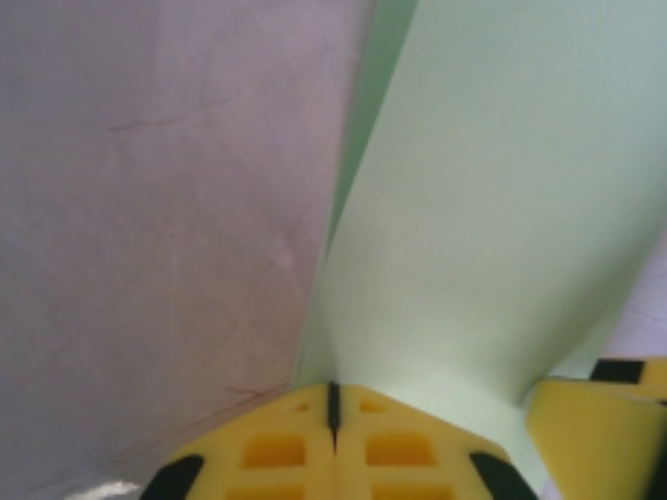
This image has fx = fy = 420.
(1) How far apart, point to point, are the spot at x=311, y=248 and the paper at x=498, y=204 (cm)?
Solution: around 5.1 centimetres
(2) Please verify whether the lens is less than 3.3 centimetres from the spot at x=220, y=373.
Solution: no
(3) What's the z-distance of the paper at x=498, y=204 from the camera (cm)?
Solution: around 10.1 centimetres
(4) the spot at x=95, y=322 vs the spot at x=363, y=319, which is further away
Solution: the spot at x=363, y=319
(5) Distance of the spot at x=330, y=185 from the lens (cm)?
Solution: around 7.5 centimetres
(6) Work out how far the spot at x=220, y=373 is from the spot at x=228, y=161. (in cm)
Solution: around 3.8 centimetres
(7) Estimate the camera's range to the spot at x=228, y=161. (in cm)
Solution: around 6.3 centimetres
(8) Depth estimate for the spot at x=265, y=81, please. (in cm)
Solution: around 6.2 centimetres
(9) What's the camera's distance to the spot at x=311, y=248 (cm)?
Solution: around 7.7 centimetres
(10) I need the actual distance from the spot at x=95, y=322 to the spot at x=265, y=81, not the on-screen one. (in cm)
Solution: around 4.3 centimetres
